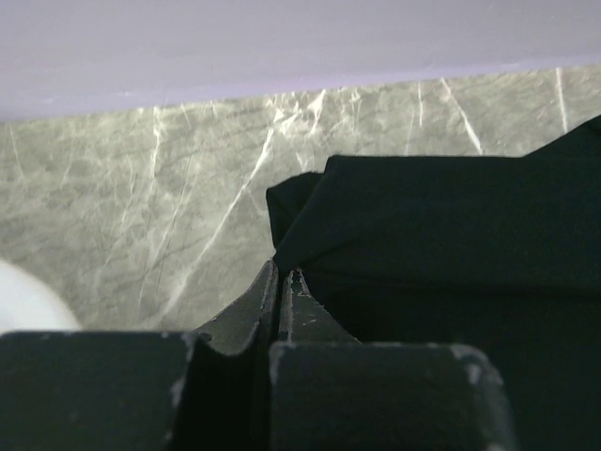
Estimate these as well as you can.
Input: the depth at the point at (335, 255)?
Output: ~197 millimeters
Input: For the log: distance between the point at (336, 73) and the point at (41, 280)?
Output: ~214 millimeters
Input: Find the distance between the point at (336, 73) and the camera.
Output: ~247 millimeters
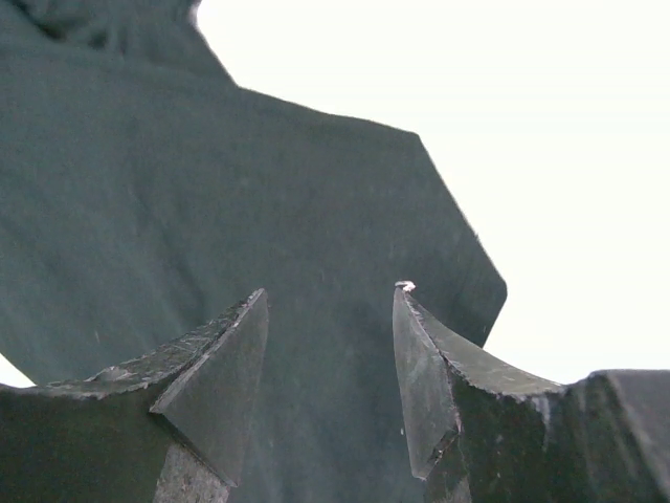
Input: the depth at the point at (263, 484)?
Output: ~275 millimeters
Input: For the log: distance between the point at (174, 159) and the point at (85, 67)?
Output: ~83 millimeters
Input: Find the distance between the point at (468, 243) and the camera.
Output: ~215 millimeters
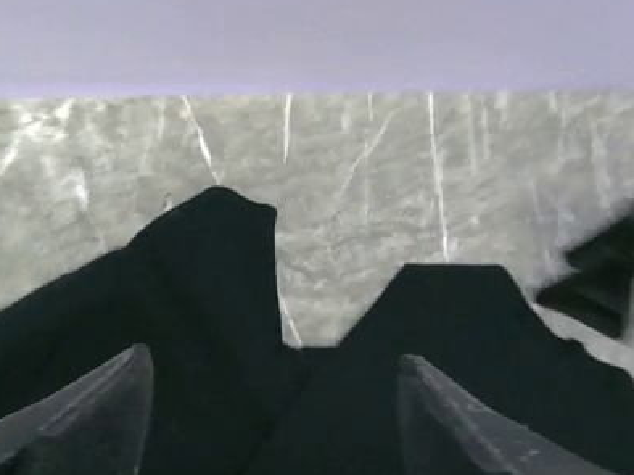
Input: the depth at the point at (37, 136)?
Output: ~440 millimeters
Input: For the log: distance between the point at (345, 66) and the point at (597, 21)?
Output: ~244 millimeters
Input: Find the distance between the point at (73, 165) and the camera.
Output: ~442 millimeters
